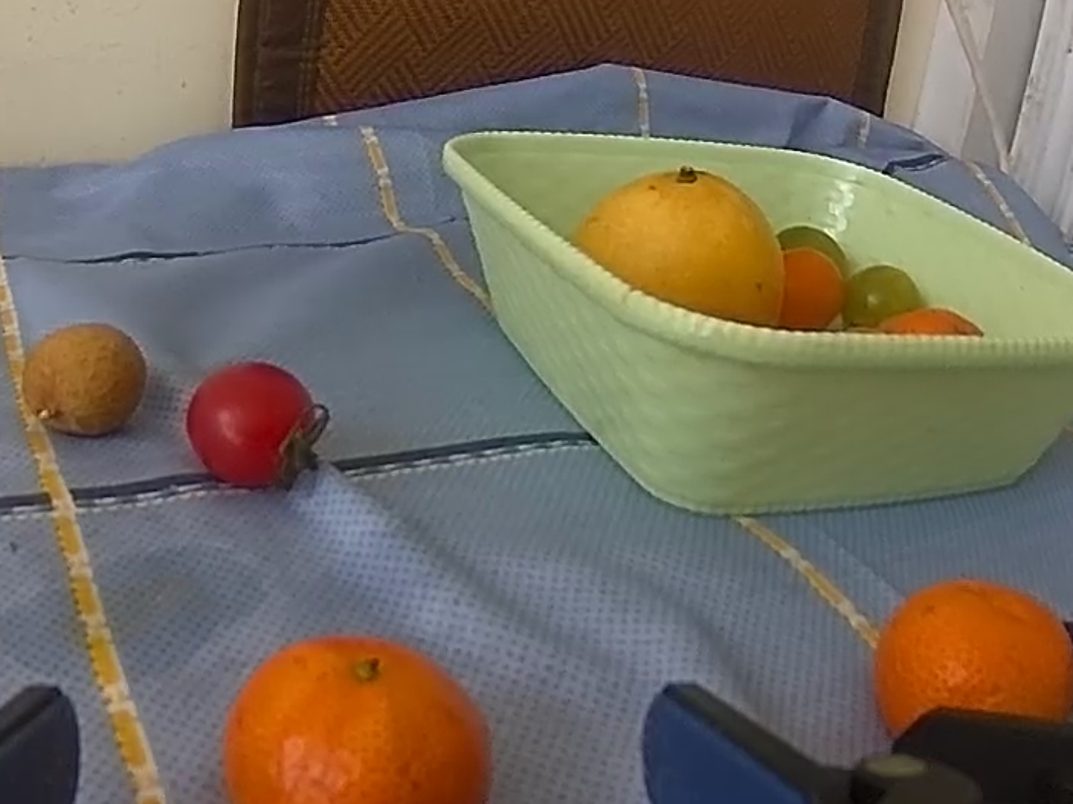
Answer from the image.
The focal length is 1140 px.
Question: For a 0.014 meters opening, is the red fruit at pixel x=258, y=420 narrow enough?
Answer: no

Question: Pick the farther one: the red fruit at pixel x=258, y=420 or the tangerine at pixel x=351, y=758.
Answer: red fruit

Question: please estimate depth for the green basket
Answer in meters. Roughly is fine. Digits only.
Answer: 0.24

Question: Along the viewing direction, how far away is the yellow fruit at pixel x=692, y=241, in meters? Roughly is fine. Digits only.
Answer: 0.29

